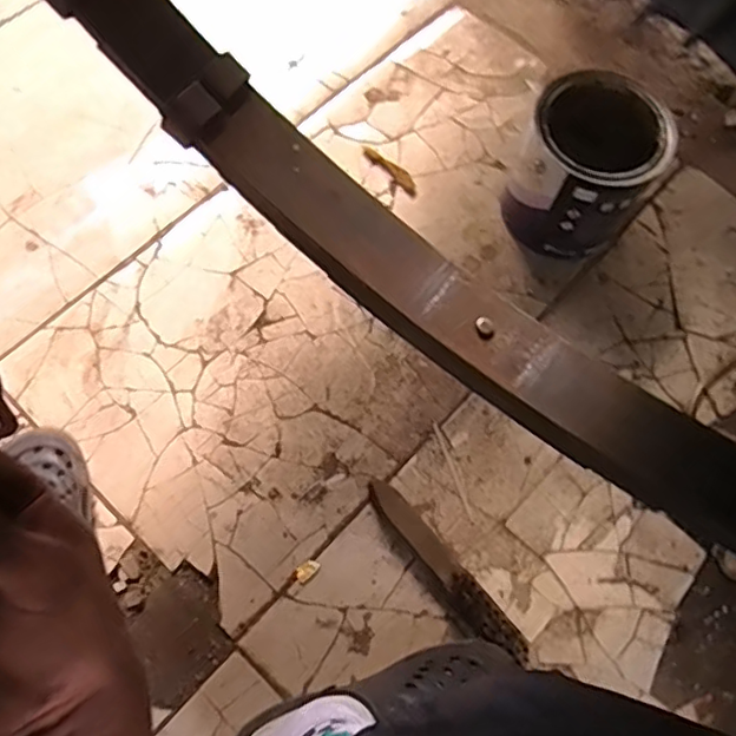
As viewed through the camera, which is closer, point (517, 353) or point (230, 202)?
point (517, 353)

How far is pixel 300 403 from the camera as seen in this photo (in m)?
0.744

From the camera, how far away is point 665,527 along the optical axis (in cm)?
71.3

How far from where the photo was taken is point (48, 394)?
2.395 ft

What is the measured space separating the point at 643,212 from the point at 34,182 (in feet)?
2.476

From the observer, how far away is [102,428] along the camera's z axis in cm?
72.1

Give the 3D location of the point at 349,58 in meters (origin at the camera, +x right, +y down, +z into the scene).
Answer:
(-0.025, -0.427, 0.928)

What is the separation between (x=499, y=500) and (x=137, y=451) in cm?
38.8

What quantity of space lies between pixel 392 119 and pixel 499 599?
0.607m

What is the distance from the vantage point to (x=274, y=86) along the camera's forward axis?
2.961 ft

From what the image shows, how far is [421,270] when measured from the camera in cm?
51.8

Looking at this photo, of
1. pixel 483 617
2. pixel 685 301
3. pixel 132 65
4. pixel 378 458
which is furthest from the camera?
pixel 685 301

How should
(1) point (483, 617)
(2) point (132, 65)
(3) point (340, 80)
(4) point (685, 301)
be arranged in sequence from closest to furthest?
(2) point (132, 65), (1) point (483, 617), (4) point (685, 301), (3) point (340, 80)

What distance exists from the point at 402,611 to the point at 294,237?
38.0cm

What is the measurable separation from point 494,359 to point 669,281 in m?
0.421

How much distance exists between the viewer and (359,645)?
2.124ft

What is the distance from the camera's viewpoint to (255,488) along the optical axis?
70.7 cm

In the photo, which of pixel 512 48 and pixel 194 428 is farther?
pixel 512 48

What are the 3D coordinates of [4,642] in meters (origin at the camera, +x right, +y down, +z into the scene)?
(-0.140, 0.106, 0.259)

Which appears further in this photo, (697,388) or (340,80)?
(340,80)

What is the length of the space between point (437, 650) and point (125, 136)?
0.715 m

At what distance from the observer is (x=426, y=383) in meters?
0.759

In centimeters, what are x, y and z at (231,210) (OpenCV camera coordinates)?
(-16.8, -19.4, 83.0)
